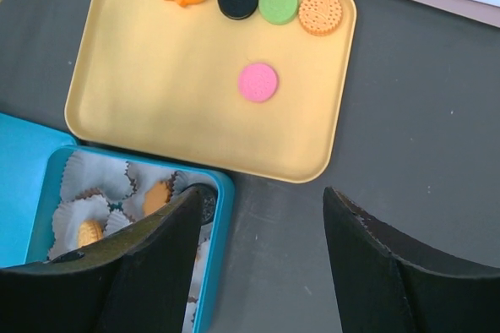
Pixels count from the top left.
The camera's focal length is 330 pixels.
The side of the image the pink cookie @ (258,79) must move toward to reach the blue tin lid is the left.
Moving the tray @ (160,64) over to the orange cookie @ (319,11) requires a horizontal shift in the frame to the right.
Looking at the image, the green cookie @ (279,1) is positioned relative to the pink cookie @ (258,79) in this vertical direction: up.
In this shot, the vertical image direction of the pink cookie @ (258,79) with respect to the blue tin lid is up.
